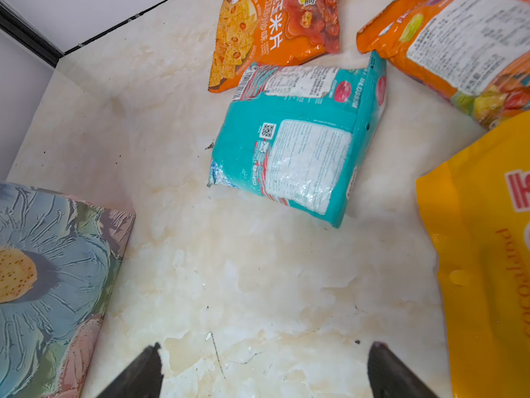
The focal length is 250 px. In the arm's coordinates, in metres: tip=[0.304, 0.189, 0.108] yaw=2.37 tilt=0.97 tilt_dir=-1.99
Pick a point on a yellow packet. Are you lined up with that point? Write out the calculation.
Yellow packet: at (529, 202)
Going straight down, the gripper lands at: (324, 346)
Gap right in the picture: about 0.106 m
Gap up in the picture: about 0.053 m
Picture right, in the arm's axes = (cos(yaw), sin(yaw)) = (cos(2.37), sin(2.37)) = (-0.717, 0.697)
Picture up, in the arm's axes = (-sin(yaw), cos(yaw)) = (-0.697, -0.717)
Move = gap right * picture right + gap up * picture up = 0.106 * (-0.717, 0.697) + 0.053 * (-0.697, -0.717) = (-0.113, 0.036) m
New position = tip + move = (0.304, 0.189) + (-0.113, 0.036) = (0.191, 0.225) m
Distance to move = sqrt((-0.113)^2 + 0.036^2) = 0.119 m
Lined up (within 0.02 m)? 0.119 >= 0.02, so no
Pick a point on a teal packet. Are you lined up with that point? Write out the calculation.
Teal packet: at (302, 117)
Going straight down, the gripper lands at: (324, 346)
Gap right in the picture: about 0.011 m (measured parallel to the ground, though from here the point appears left of the landing spot)
Gap up in the picture: about 0.148 m
Picture right, in the arm's axes = (cos(yaw), sin(yaw)) = (cos(2.37), sin(2.37)) = (-0.717, 0.697)
Picture up, in the arm's axes = (-sin(yaw), cos(yaw)) = (-0.697, -0.717)
Move = gap right * picture right + gap up * picture up = 0.011 * (-0.717, 0.697) + 0.148 * (-0.697, -0.717) = (-0.111, -0.098) m
New position = tip + move = (0.304, 0.189) + (-0.111, -0.098) = (0.193, 0.091) m
Distance to move = sqrt((-0.111)^2 + (-0.098)^2) = 0.148 m
Lined up (within 0.02 m)? 0.148 >= 0.02, so no
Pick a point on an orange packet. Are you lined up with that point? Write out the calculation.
Orange packet: at (271, 30)
Going straight down, the gripper lands at: (324, 346)
Gap right in the picture: about -0.016 m
Gap up in the picture: about 0.280 m
Picture right, in the arm's axes = (cos(yaw), sin(yaw)) = (cos(2.37), sin(2.37)) = (-0.717, 0.697)
Picture up, in the arm's axes = (-sin(yaw), cos(yaw)) = (-0.697, -0.717)
Move = gap right * picture right + gap up * picture up = -0.016 * (-0.717, 0.697) + 0.280 * (-0.697, -0.717) = (-0.184, -0.212) m
New position = tip + move = (0.304, 0.189) + (-0.184, -0.212) = (0.120, -0.023) m
Distance to move = sqrt((-0.184)^2 + (-0.212)^2) = 0.281 m
Lined up (within 0.02 m)? 0.281 >= 0.02, so no
